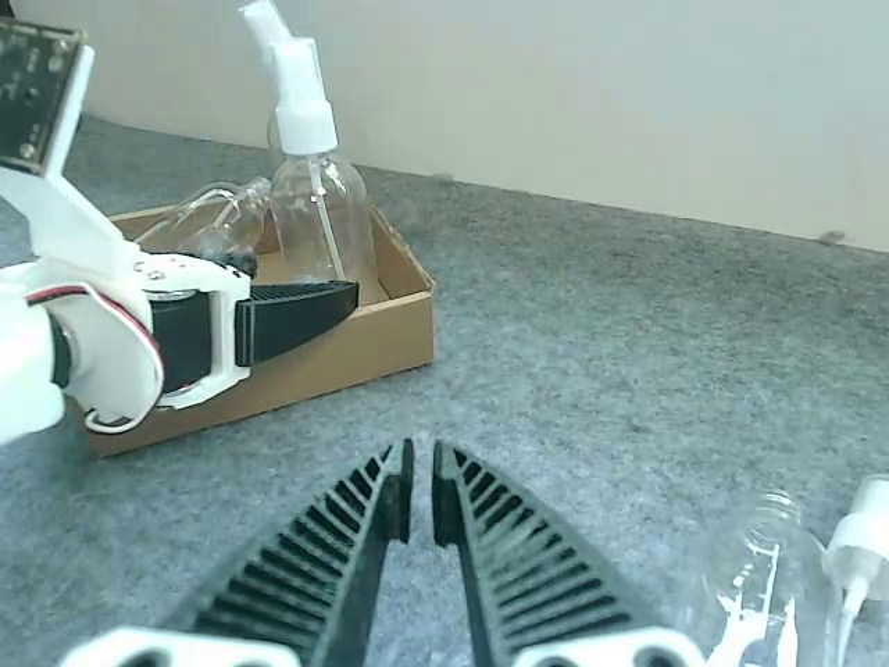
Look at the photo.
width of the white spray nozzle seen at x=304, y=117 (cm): 1.7
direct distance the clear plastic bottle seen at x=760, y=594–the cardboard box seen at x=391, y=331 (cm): 17.4
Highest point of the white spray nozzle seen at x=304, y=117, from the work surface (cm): 14.1
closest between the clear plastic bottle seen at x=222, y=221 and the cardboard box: cardboard box
